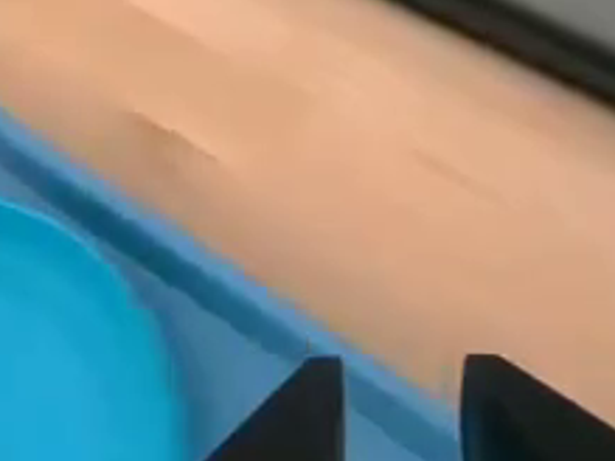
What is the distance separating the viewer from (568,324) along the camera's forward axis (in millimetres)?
387

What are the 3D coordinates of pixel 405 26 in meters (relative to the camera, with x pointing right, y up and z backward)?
(0.048, 0.099, -0.445)

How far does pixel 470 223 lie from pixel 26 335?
0.691 feet

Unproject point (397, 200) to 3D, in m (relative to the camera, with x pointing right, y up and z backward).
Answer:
(0.041, 0.013, -0.417)

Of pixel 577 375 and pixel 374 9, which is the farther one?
pixel 374 9

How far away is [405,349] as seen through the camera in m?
0.395

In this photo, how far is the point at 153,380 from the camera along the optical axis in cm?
40.4

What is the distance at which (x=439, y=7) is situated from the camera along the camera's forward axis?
1.425ft

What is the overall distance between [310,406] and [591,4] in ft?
1.437

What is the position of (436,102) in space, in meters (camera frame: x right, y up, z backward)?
(0.061, 0.060, -0.430)

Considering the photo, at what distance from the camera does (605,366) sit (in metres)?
0.379

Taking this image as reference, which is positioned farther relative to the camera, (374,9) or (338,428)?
(374,9)

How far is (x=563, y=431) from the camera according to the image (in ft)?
0.270

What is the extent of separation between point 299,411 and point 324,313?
1.048ft

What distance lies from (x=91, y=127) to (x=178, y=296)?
0.103m

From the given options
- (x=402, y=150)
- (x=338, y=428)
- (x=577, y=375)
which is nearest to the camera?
(x=338, y=428)

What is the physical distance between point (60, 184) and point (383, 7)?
0.180 m

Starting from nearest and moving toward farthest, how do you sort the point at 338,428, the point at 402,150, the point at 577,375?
the point at 338,428
the point at 577,375
the point at 402,150

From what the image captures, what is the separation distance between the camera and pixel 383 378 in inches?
15.12

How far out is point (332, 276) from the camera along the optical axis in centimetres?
41.1

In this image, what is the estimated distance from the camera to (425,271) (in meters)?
0.404

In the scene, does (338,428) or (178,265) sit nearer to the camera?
(338,428)

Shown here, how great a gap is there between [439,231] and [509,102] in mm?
71
